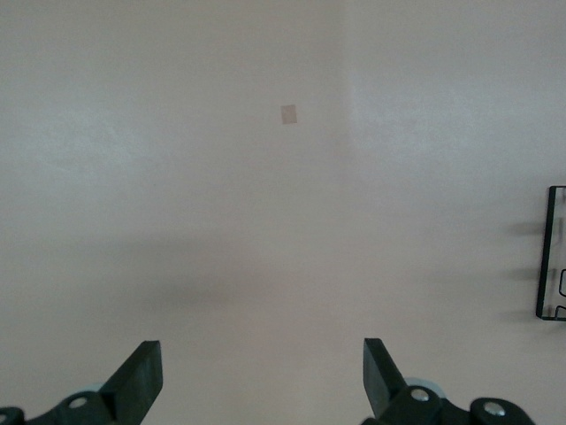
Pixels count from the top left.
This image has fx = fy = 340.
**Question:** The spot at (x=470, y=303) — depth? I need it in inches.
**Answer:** approximately 23.0 in

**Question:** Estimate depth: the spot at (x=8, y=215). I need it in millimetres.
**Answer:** approximately 591 mm

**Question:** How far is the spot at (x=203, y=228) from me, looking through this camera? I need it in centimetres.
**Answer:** approximately 58.4 cm

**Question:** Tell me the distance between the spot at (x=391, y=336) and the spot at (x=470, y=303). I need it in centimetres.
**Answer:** approximately 14.6 cm

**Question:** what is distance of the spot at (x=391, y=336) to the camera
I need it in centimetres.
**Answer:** approximately 59.6 cm

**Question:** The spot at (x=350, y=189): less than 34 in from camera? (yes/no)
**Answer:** yes

